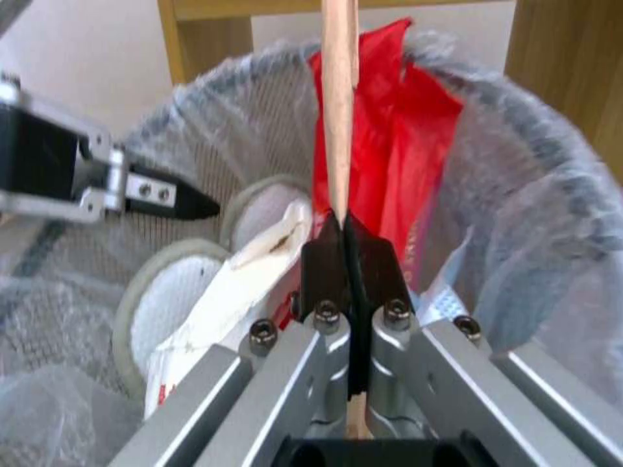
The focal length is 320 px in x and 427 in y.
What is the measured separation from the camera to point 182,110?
0.535ft

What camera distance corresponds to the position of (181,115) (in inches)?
6.44

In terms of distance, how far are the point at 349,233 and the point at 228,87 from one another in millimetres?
93

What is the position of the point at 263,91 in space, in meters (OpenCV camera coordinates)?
(-0.028, -0.059, 0.176)

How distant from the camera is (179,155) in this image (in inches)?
6.69

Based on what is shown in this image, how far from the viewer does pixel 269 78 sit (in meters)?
0.174

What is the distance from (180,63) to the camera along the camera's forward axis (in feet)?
0.968

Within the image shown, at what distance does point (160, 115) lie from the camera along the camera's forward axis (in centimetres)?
16.2

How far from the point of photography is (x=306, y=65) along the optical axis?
0.583ft

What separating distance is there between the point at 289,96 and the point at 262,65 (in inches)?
0.75

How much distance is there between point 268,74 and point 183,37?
17.4 centimetres

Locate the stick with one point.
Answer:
(338,109)

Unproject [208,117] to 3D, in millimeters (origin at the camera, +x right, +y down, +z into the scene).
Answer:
(-57, -46, 169)

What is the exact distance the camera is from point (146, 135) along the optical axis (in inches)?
6.34
